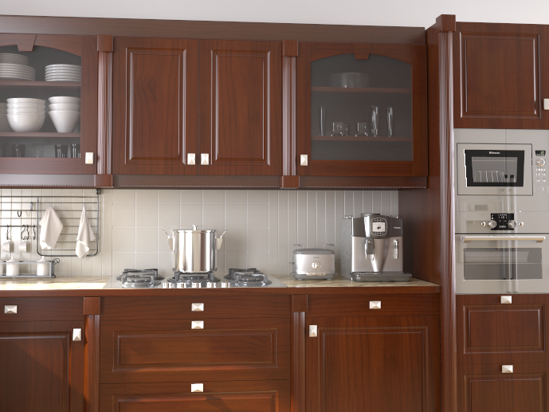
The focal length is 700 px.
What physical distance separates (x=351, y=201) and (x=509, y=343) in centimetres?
105

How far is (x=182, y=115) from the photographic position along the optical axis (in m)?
3.21

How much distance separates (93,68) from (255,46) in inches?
29.6

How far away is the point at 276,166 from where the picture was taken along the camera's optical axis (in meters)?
3.27

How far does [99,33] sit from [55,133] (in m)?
0.50

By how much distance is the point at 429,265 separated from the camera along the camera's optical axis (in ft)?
11.1

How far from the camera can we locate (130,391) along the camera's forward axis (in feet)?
10.00

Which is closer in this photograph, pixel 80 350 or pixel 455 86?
pixel 80 350

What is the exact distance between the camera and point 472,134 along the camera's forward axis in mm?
3301

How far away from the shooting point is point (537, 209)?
335 centimetres

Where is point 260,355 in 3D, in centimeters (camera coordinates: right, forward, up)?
(-6, 313, -66)

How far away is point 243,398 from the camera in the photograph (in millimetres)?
3126

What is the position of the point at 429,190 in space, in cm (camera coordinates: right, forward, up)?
(74, 338, 7)

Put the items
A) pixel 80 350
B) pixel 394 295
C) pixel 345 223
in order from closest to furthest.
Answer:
1. pixel 80 350
2. pixel 394 295
3. pixel 345 223

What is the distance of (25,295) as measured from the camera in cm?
294

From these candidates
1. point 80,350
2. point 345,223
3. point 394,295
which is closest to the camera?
point 80,350

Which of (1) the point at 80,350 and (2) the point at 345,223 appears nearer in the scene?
(1) the point at 80,350

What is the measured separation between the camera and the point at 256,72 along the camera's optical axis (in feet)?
10.7

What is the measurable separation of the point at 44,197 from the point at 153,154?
73cm

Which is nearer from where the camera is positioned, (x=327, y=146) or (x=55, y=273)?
(x=327, y=146)

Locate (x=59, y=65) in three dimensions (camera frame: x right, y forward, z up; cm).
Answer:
(-97, 312, 63)

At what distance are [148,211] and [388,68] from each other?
1405mm

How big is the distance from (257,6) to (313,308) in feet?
5.38
